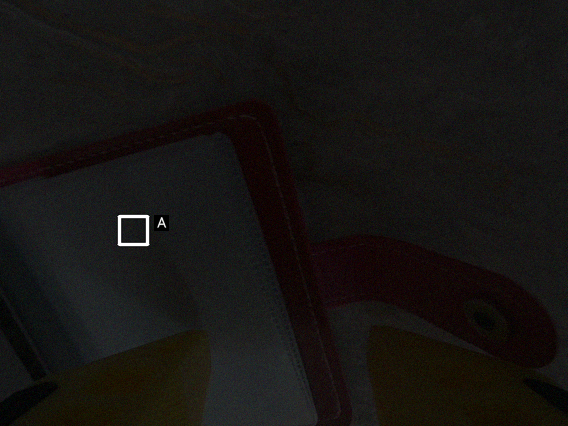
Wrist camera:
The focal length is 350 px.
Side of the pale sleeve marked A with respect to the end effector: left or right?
left
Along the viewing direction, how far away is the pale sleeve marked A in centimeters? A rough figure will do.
9 centimeters
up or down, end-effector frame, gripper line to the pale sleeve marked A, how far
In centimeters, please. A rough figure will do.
up: 3 centimeters
